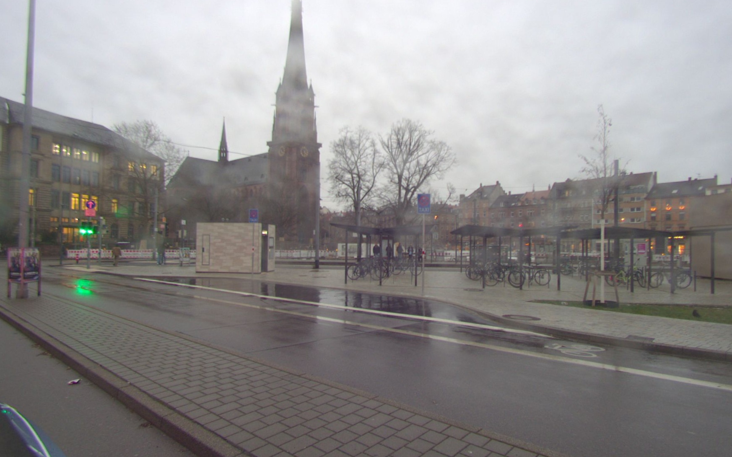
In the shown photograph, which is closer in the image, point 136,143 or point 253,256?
point 253,256

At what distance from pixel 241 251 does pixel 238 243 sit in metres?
0.46

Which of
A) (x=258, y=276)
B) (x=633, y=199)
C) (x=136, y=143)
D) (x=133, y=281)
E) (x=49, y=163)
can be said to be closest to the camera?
(x=633, y=199)

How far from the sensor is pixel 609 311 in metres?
11.0

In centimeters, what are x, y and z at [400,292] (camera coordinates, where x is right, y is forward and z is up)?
(121, 1483, -221)

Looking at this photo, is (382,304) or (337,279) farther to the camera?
(337,279)

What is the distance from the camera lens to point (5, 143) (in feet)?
213

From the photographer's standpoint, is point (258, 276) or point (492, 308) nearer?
point (492, 308)

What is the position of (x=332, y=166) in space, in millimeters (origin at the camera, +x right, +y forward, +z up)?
(-5339, 67320, 9744)

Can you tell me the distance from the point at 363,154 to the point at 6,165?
54929 mm

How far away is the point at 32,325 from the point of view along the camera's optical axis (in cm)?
720

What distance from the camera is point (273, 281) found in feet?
63.8

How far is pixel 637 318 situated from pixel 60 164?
85918 millimetres

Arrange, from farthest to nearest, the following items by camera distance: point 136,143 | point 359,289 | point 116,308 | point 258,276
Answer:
point 136,143 > point 258,276 > point 359,289 > point 116,308

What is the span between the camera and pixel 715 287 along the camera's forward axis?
59.7 ft

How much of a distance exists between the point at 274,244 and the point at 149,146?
50.0m

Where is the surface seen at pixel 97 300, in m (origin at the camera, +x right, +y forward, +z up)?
(-7.39, 11.58, -1.94)

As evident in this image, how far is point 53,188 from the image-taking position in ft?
231

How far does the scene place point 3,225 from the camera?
57242 millimetres

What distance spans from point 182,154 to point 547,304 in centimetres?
6703

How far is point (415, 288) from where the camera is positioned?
17052mm

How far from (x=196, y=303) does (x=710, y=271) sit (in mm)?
28721

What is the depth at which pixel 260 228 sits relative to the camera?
23.5 m
